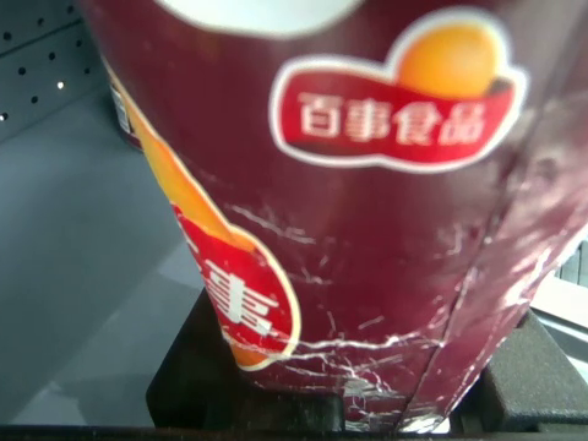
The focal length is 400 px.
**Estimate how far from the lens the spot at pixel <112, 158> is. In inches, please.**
11.5

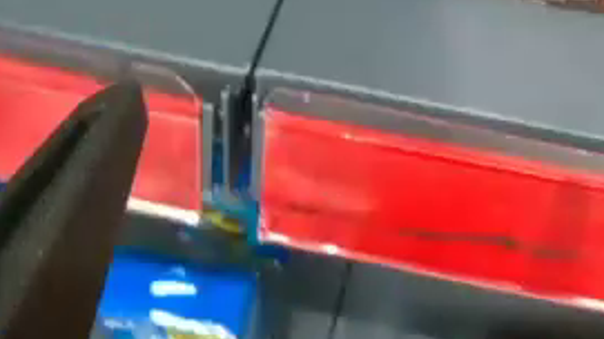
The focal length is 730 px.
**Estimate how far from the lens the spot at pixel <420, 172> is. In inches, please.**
8.1

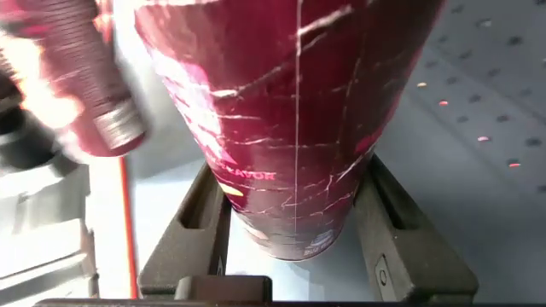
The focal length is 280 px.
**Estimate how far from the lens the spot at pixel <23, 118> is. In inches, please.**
15.9

